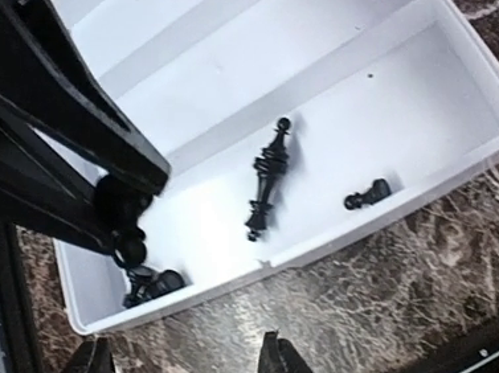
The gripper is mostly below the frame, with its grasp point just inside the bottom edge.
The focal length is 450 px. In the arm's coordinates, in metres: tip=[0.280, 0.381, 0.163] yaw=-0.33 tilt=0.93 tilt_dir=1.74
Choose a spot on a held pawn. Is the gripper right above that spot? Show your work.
Held pawn: at (123, 209)
Where the gripper would land: (345, 310)
Offset right in the picture ≈ -0.012 m
Offset up in the picture ≈ 0.035 m
Picture right, in the arm's axes = (cos(yaw), sin(yaw)) = (cos(-0.33), sin(-0.33)) = (0.946, -0.324)
Picture up, in the arm's axes = (-sin(yaw), cos(yaw)) = (0.324, 0.946)
Move = offset right · picture right + offset up · picture up = -0.012 · (0.946, -0.324) + 0.035 · (0.324, 0.946) = (0.000, 0.037) m
Goal = tip + move = (0.280, 0.381) + (0.000, 0.037) = (0.280, 0.418) m
Length of the move = √(0.000² + 0.037²) = 0.037 m
Lined up (within 0.02 m)? 0.037 ≥ 0.02, so no
